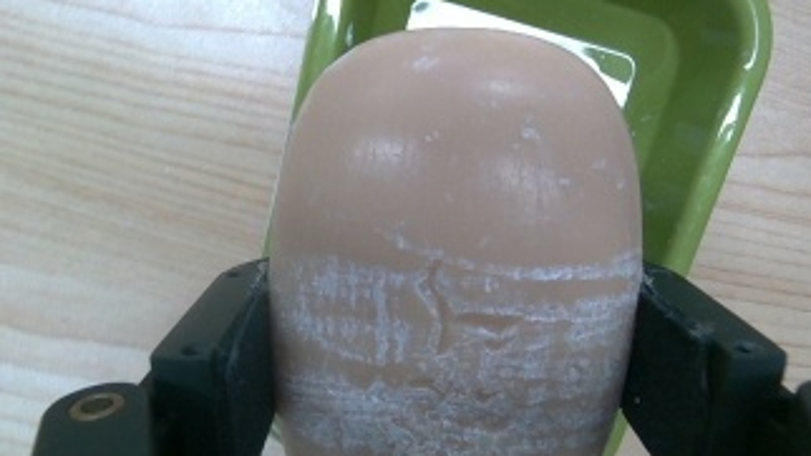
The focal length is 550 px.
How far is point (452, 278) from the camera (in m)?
0.07
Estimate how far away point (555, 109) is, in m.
0.07
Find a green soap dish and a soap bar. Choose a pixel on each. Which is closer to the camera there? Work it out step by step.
Green soap dish: pixel (671, 34), depth ~ 12.8 cm
Soap bar: pixel (454, 273), depth ~ 7.0 cm
Depths: 7.0 < 12.8
Closer: soap bar
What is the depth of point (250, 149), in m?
0.14
